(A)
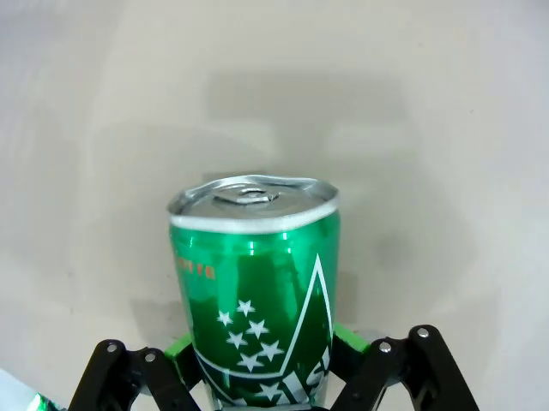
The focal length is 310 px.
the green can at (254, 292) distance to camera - 7 centimetres
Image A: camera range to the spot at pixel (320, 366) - 9 centimetres
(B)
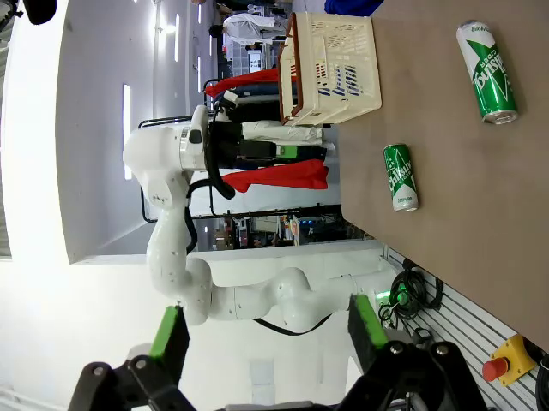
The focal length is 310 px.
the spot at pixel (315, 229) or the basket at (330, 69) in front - the basket at (330, 69)
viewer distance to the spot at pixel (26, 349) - 193 centimetres
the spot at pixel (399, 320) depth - 89 centimetres
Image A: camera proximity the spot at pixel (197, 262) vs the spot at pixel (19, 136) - the spot at pixel (197, 262)
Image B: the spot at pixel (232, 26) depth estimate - 427 centimetres
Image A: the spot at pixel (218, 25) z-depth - 11 centimetres
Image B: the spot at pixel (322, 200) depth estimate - 304 centimetres
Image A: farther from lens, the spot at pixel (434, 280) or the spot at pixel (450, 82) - the spot at pixel (434, 280)
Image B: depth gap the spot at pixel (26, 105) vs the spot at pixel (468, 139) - 129 centimetres
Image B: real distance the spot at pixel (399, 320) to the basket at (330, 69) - 76 centimetres
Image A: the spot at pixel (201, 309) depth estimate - 8 centimetres
